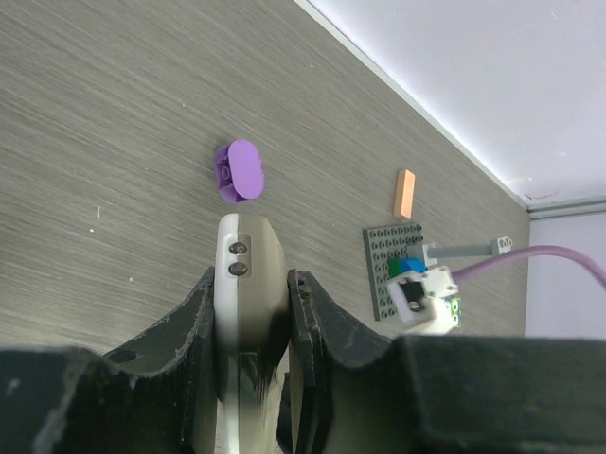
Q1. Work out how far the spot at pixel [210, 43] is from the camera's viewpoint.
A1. 17.8 in

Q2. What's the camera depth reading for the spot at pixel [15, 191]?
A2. 12.2 in

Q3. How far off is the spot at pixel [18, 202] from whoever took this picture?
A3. 12.2 in

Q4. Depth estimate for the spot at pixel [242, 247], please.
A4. 4.7 in

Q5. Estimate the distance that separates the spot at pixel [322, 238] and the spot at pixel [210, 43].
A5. 10.5 in

